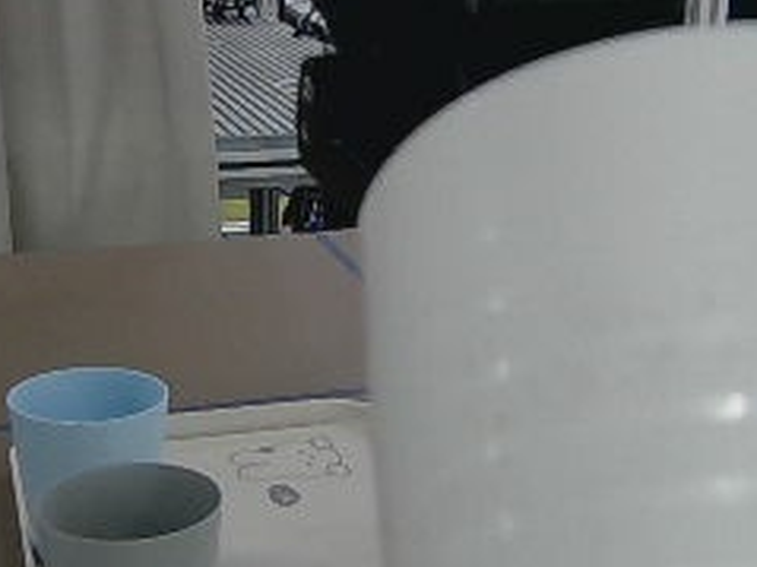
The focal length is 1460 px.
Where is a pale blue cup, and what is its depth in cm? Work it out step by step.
Pixel: (90, 416)
Edges: (17, 448), (166, 417)
Size in pixels = √((166 - 17)² + (448 - 417)²) = 152 px
Actual size ≈ 7.2 cm
Depth = focal length × actual size / size in pixels = 1460 × 7.2 / 152 = 69.2 cm
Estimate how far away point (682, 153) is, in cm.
14.9
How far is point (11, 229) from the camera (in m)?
1.842
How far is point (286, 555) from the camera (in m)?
0.739
